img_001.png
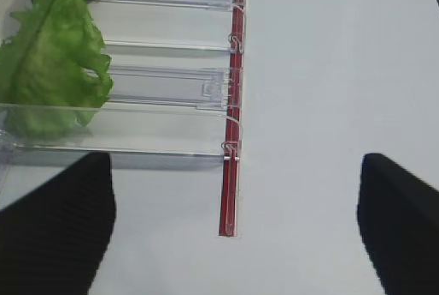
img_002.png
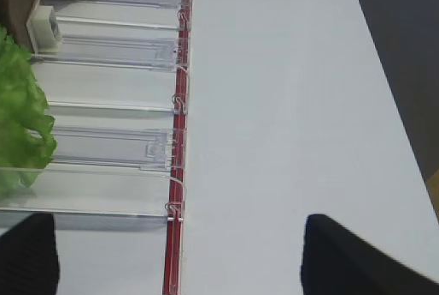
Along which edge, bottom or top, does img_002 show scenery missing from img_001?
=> Top
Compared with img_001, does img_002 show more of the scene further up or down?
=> Up
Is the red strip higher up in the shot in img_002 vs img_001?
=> No
